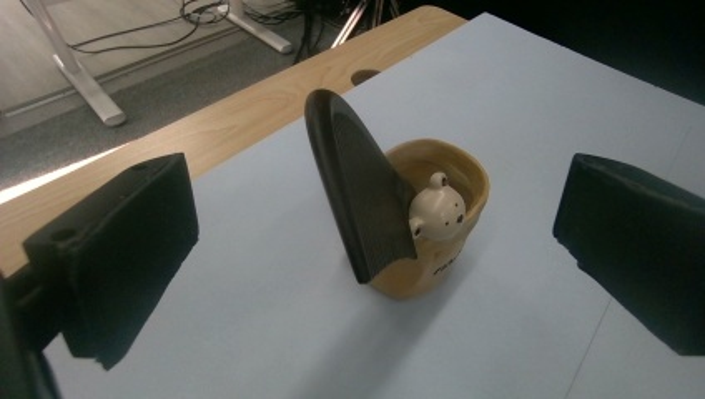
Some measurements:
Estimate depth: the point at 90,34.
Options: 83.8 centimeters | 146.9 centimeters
146.9 centimeters
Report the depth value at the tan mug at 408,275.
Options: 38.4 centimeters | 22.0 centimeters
22.0 centimeters
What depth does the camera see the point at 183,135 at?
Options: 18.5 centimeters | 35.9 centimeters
35.9 centimeters
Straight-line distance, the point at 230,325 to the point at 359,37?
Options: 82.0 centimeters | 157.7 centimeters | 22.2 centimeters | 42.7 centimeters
42.7 centimeters
